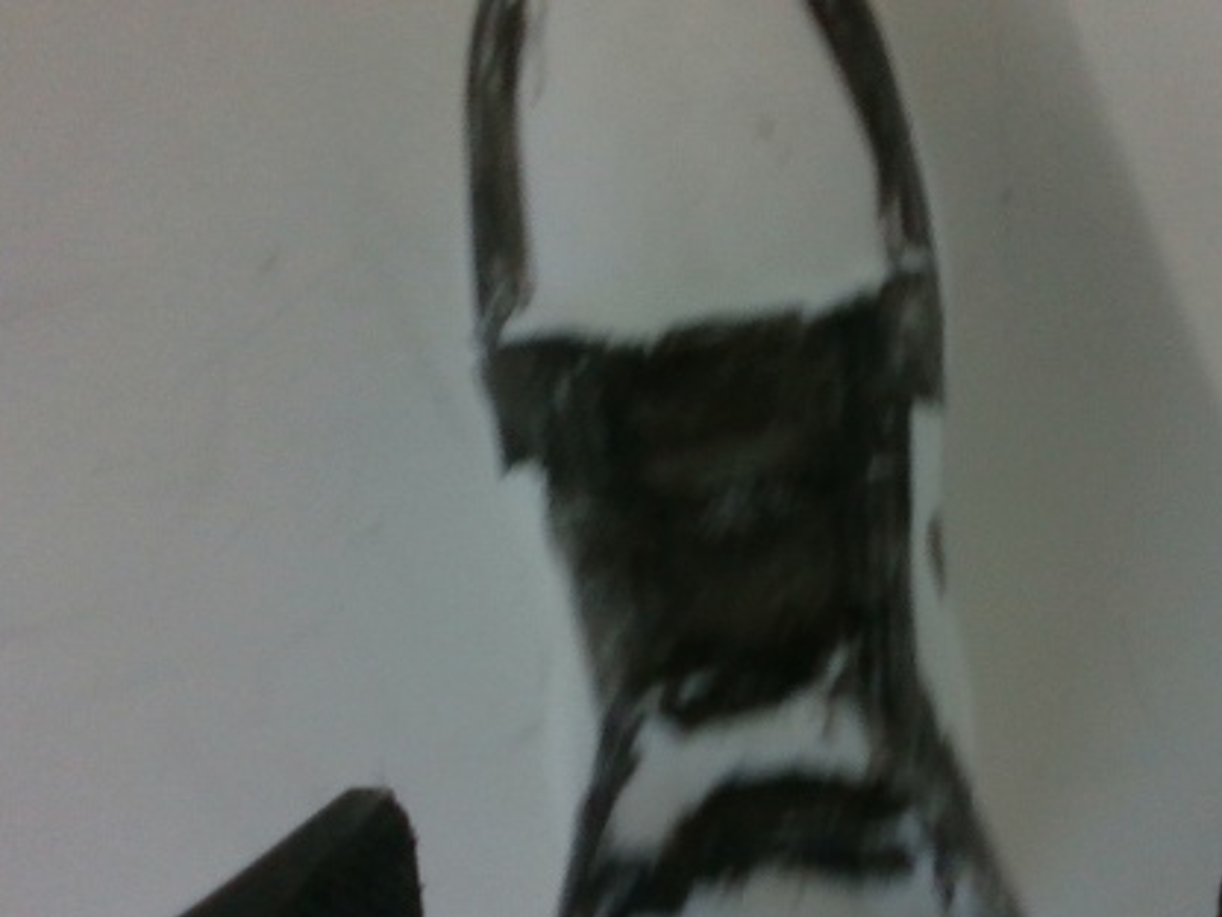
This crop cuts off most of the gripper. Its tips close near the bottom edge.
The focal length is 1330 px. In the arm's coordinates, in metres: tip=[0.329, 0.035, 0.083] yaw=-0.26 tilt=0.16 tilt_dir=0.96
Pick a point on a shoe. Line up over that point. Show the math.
Shoe: at (741, 589)
Going straight down, the gripper lands at: (817, 827)
Offset right in the picture: about -0.007 m
Offset up in the picture: about 0.024 m
Picture right, in the arm's axes = (cos(yaw), sin(yaw)) = (cos(-0.26), sin(-0.26)) = (0.966, -0.257)
Picture up, in the arm's axes = (-sin(yaw), cos(yaw)) = (0.257, 0.966)
Move = offset right * picture right + offset up * picture up = -0.007 * (0.966, -0.257) + 0.024 * (0.257, 0.966) = (-0.001, 0.025) m
Target = tip + move = (0.329, 0.035) + (-0.001, 0.025) = (0.328, 0.060) m
Length of the move = sqrt((-0.001)^2 + 0.025^2) = 0.025 m
Lined up to begin with (within 0.02 m)? 0.025 >= 0.02, so no
